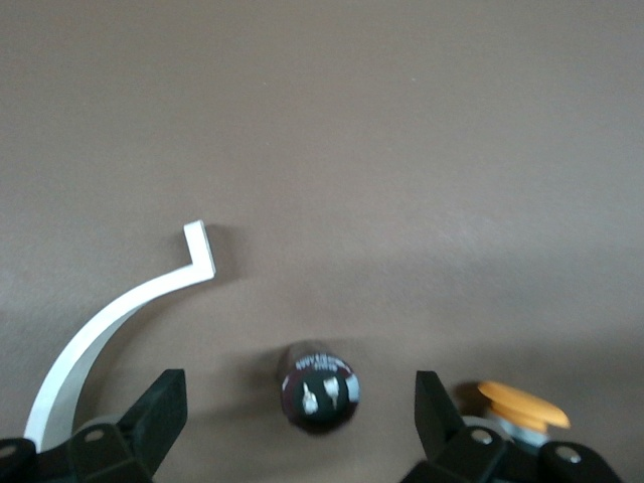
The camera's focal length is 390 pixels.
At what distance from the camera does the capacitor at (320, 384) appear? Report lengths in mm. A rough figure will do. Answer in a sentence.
The capacitor at (320, 384) appears at a camera distance of 137 millimeters.
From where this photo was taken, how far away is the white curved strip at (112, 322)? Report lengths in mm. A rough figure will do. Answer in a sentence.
From the viewpoint of this photo, the white curved strip at (112, 322) is 158 millimeters away.
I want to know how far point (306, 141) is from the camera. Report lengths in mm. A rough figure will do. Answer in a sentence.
Point (306, 141) lies at roughly 199 millimeters from the camera.
